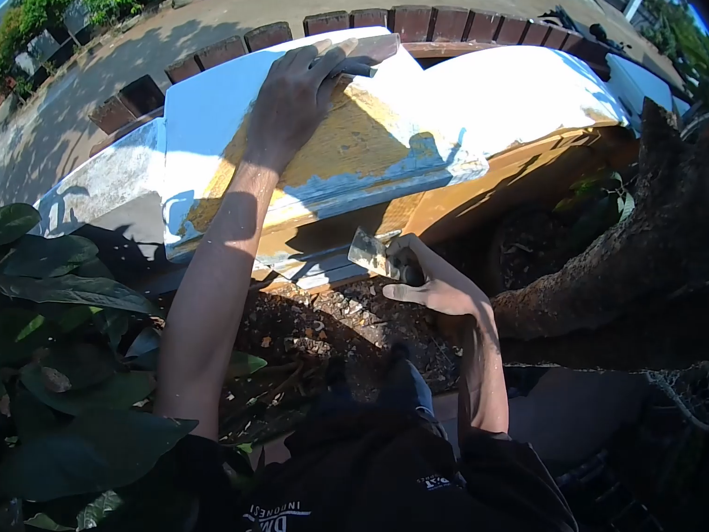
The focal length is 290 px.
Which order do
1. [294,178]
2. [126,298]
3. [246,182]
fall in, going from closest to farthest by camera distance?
1. [126,298]
2. [246,182]
3. [294,178]

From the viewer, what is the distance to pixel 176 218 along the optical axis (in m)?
0.335

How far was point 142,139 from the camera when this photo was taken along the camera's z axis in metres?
0.376

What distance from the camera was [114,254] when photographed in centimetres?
50.2

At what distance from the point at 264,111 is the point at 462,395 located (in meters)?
0.464

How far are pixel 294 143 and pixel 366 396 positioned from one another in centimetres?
130.9

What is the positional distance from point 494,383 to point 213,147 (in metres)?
0.498

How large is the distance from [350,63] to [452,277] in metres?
0.285

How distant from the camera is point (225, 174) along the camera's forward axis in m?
0.319

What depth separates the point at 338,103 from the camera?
1.044ft

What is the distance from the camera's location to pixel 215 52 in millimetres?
460

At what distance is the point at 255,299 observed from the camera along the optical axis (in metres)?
1.546

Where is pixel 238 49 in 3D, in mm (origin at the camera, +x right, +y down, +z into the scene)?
(-256, -500, 483)

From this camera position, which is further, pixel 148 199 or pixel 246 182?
pixel 148 199

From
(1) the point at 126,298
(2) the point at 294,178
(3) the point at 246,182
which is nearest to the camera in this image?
(1) the point at 126,298

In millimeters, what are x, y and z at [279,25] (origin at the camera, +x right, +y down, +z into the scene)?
(-152, -537, 457)

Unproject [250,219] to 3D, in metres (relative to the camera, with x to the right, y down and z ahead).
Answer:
(-0.102, -0.046, 0.267)

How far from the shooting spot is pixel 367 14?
0.490 metres

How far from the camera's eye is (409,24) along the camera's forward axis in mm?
520

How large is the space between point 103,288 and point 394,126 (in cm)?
37.2

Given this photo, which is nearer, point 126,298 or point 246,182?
point 126,298

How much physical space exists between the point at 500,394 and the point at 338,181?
373 mm
